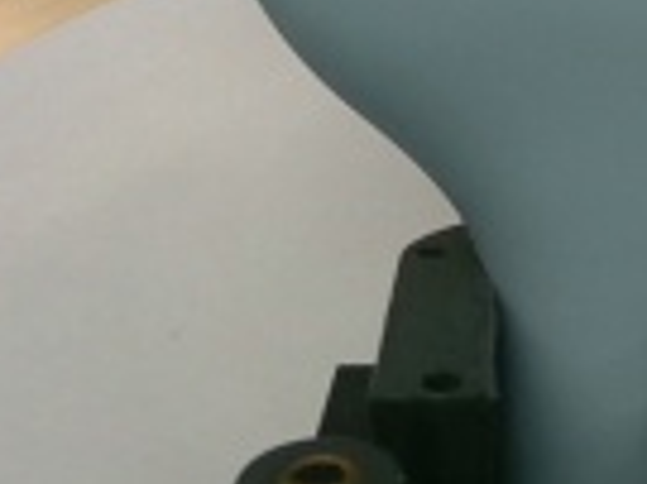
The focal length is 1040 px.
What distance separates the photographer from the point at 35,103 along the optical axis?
35.9 centimetres

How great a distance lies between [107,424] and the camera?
25.9cm

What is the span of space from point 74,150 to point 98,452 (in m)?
0.115

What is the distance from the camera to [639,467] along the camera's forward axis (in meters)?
0.085

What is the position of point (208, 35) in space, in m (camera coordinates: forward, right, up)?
(0.364, -0.037, 0.070)

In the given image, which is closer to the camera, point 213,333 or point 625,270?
point 625,270

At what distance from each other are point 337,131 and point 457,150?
227 millimetres

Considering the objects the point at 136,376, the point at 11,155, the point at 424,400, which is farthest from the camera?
the point at 11,155

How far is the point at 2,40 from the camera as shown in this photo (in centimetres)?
43.7

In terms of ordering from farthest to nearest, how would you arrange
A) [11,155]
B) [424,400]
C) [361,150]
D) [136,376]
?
1. [11,155]
2. [361,150]
3. [136,376]
4. [424,400]

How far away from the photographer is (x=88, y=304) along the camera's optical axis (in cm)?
28.9

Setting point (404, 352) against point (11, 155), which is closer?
point (404, 352)

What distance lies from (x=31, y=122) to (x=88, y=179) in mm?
41

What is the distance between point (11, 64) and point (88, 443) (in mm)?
171

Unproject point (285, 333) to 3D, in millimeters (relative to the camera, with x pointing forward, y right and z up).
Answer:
(264, -8, -22)

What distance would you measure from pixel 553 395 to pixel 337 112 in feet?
0.782

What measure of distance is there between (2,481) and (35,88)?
0.154 meters

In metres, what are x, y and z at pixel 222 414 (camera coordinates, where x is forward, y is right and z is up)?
(0.252, -0.022, -0.040)

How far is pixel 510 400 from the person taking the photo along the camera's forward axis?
9.0cm

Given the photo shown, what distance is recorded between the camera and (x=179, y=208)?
30.6 centimetres

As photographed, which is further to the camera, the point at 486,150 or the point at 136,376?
the point at 136,376

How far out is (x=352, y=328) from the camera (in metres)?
0.259

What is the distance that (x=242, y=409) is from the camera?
25.1 centimetres
